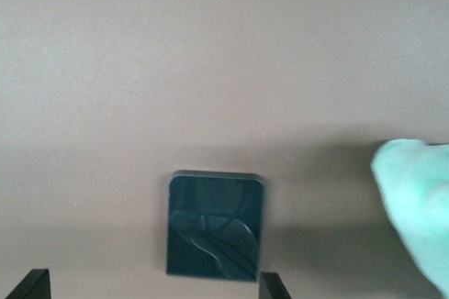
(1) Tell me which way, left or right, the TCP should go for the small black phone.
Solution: Right.
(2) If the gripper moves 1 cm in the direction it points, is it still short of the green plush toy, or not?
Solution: Yes.
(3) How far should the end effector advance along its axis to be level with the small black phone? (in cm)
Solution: Around 11.1 cm.
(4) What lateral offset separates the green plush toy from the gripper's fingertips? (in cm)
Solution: Right: 14.2 cm.
